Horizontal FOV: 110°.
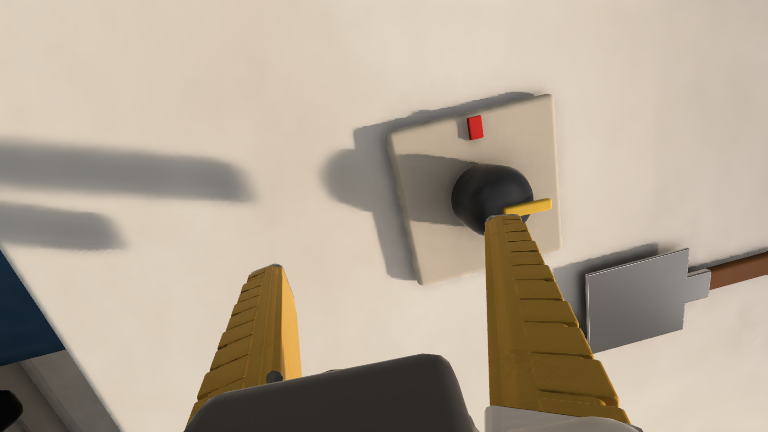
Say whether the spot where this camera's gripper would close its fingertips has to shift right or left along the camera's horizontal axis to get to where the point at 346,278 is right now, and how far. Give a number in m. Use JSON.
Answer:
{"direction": "left", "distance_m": 0.033}

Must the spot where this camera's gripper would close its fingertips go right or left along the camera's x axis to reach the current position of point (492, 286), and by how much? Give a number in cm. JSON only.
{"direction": "right", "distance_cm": 3.7}

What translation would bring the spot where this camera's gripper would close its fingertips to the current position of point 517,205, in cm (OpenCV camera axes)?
(8.7, -3.4, 1.2)

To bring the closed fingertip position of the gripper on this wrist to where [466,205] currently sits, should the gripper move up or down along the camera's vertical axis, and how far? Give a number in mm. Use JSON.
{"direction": "up", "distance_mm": 35}

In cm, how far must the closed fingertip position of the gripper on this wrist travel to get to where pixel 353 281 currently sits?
7.9

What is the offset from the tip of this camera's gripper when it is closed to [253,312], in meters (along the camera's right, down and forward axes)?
(-0.055, 0.013, -0.054)

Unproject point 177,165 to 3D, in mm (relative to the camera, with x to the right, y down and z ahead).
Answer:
(-150, -37, 198)

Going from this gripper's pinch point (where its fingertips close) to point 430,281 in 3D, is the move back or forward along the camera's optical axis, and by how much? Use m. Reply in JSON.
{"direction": "forward", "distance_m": 0.062}

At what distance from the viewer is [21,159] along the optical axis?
0.615 ft

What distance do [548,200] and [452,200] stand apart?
0.208 feet

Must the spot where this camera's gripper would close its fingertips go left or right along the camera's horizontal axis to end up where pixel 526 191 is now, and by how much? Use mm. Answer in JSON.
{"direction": "right", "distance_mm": 94}

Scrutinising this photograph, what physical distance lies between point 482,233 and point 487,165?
4.9 centimetres

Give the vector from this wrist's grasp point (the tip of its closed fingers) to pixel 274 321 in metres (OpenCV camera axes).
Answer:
(-0.045, 0.014, -0.060)

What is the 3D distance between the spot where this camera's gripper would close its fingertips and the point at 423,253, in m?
0.063

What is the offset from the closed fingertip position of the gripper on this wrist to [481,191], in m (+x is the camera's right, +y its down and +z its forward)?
(0.063, -0.044, 0.013)

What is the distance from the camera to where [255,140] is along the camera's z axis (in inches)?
7.83

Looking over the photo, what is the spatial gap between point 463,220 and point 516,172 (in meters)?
0.048

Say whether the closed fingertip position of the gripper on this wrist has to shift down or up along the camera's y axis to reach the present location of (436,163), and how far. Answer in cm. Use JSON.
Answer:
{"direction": "up", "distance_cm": 6.7}

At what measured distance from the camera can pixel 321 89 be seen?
0.639 ft

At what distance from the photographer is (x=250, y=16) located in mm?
180
